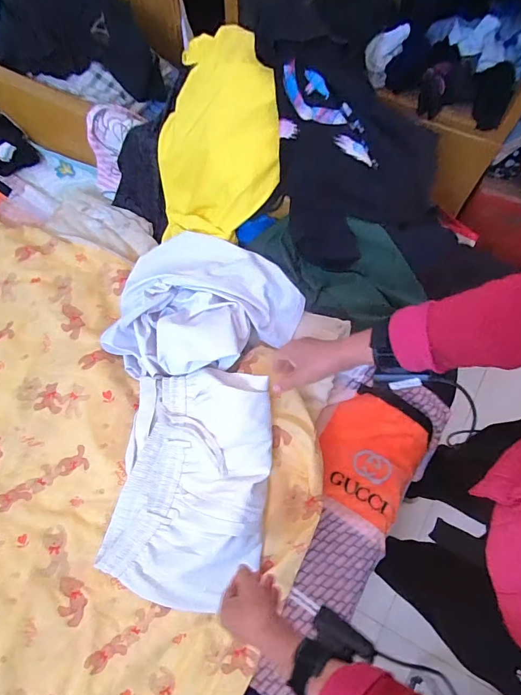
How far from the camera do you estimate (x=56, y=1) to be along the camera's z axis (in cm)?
92.0

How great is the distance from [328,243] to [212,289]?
236 mm

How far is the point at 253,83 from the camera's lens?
0.752 metres

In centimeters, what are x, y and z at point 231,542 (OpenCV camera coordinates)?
(-4.9, 32.7, 59.4)

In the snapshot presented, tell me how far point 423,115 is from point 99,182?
91.1 centimetres

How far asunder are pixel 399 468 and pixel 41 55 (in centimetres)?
117.3

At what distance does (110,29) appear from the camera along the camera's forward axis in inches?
36.94

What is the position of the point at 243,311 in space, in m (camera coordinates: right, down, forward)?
(-0.033, -0.057, 0.704)

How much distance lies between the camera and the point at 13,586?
595 mm

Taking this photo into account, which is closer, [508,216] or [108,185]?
[108,185]

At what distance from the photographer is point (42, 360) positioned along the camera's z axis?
0.777 meters

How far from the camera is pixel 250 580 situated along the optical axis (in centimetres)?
47.7

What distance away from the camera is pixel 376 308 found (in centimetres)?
72.8

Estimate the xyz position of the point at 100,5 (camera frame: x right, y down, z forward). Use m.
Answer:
(-0.354, -0.729, 0.941)

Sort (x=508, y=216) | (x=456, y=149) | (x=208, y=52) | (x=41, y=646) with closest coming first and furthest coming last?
(x=41, y=646), (x=208, y=52), (x=456, y=149), (x=508, y=216)

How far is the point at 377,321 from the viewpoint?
2.383 feet

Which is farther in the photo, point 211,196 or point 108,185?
point 108,185

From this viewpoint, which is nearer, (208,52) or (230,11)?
(208,52)

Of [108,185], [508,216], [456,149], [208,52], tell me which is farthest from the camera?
[508,216]

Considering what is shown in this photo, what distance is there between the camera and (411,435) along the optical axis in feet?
2.504

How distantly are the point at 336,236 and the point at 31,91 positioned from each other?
741 mm

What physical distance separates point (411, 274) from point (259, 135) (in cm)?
36.8

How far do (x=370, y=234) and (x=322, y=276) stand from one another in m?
0.110
